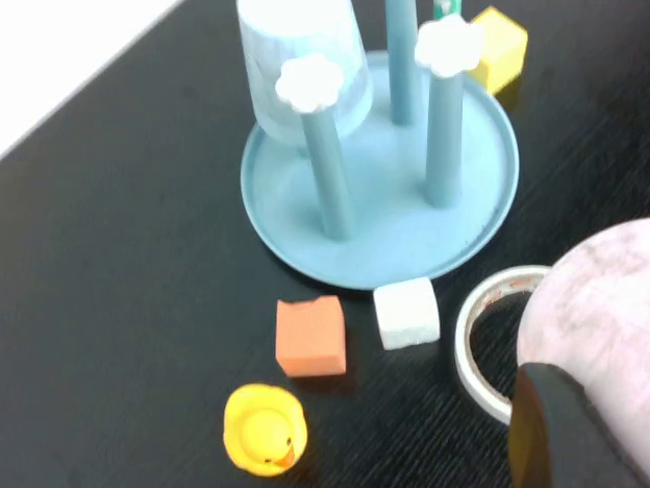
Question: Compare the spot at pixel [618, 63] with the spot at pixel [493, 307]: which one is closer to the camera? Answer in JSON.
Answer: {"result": "spot at pixel [493, 307]"}

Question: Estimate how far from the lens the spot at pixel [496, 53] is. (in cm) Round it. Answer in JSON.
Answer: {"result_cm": 50}

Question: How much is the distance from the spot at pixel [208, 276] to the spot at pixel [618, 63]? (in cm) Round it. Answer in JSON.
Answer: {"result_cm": 38}

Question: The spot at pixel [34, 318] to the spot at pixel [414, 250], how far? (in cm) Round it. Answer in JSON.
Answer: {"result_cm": 28}

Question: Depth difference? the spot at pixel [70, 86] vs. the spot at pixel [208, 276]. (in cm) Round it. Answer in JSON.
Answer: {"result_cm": 11}

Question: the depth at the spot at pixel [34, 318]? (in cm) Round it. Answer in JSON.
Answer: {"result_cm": 46}

